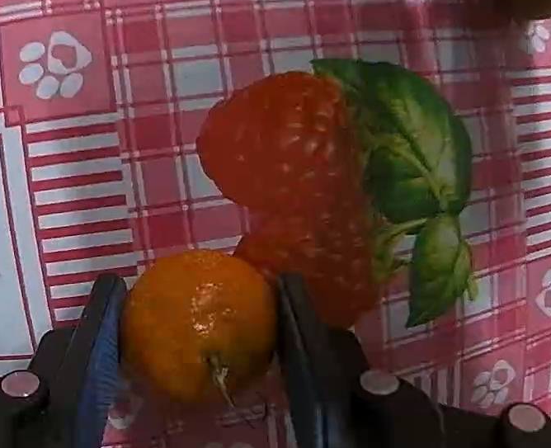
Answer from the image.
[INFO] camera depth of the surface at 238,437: 145 mm
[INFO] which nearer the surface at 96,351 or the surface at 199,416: the surface at 96,351
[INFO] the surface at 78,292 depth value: 128 mm
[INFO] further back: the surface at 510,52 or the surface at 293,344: the surface at 510,52
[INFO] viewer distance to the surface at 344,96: 141 mm
